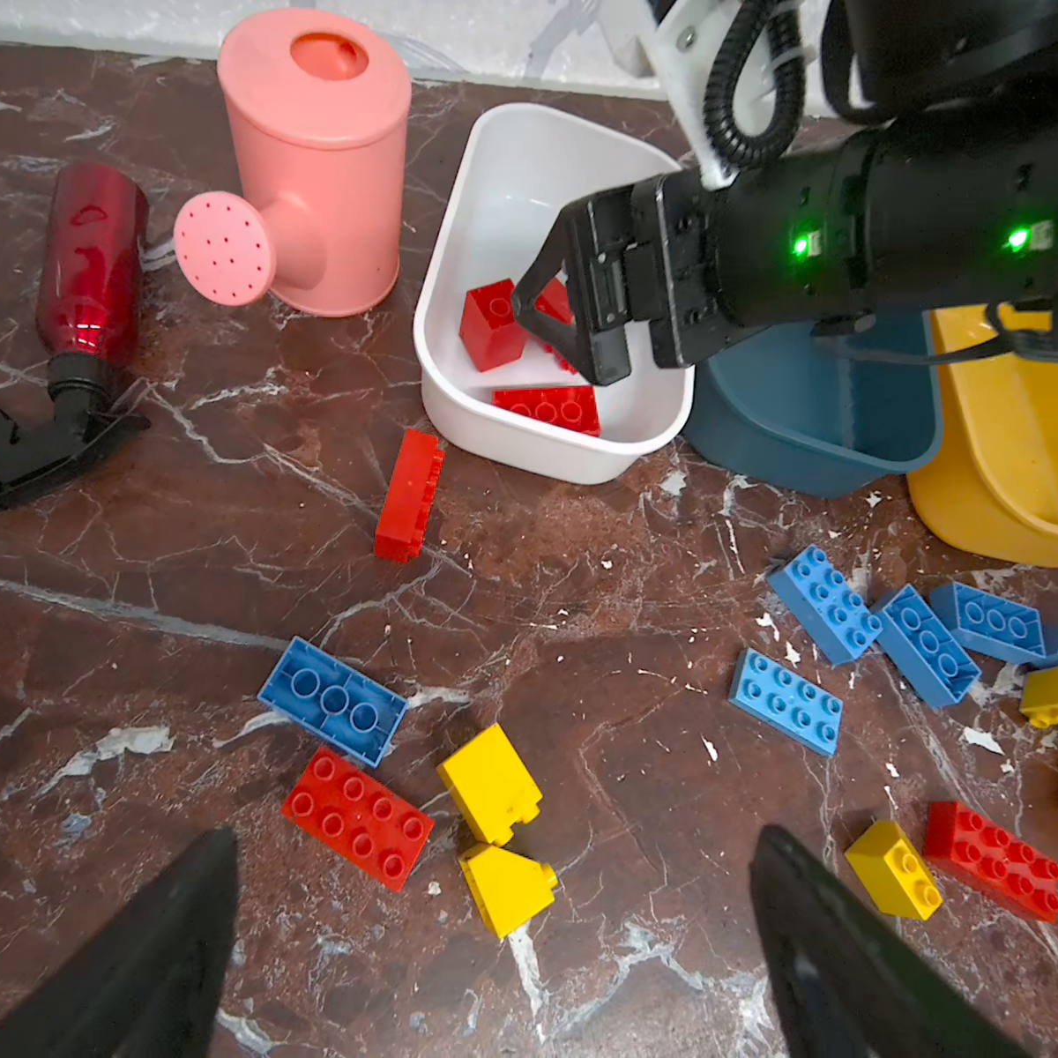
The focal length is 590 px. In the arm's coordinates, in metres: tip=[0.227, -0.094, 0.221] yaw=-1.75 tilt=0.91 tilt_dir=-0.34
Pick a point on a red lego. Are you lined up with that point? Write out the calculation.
Red lego: at (340, 806)
Where the gripper would land if it went straight down: (399, 836)
Gap right in the picture ≈ -0.026 m
Gap up in the picture ≈ 0.011 m
Picture right, in the arm's axes = (cos(yaw), sin(yaw)) = (cos(-1.75), sin(-1.75)) = (-0.178, -0.984)
Picture up, in the arm's axes = (-sin(yaw), cos(yaw)) = (0.984, -0.178)
Move = gap right × picture right + gap up × picture up = -0.026 × (-0.178, -0.984) + 0.011 × (0.984, -0.178) = (0.015, 0.024) m
Goal = tip + move = (0.227, -0.094) + (0.015, 0.024) = (0.242, -0.070) m
Length of the move = √(0.015² + 0.024²) = 0.028 m
Lined up (within 0.02 m)? 0.028 ≥ 0.02, so no
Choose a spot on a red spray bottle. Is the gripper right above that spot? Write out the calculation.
Red spray bottle: at (100, 207)
Where the gripper would land if it went straight down: (399, 836)
Gap right in the picture ≈ -0.186 m
Gap up in the picture ≈ 0.297 m
Picture right, in the arm's axes = (cos(yaw), sin(yaw)) = (cos(-1.75), sin(-1.75)) = (-0.178, -0.984)
Picture up, in the arm's axes = (-sin(yaw), cos(yaw)) = (0.984, -0.178)
Move = gap right × picture right + gap up × picture up = -0.186 × (-0.178, -0.984) + 0.297 × (0.984, -0.178) = (0.325, 0.130) m
Goal = tip + move = (0.227, -0.094) + (0.325, 0.130) = (0.552, 0.036) m
Length of the move = √(0.325² + 0.130²) = 0.350 m
Lined up (within 0.02 m)? 0.350 ≥ 0.02, so no
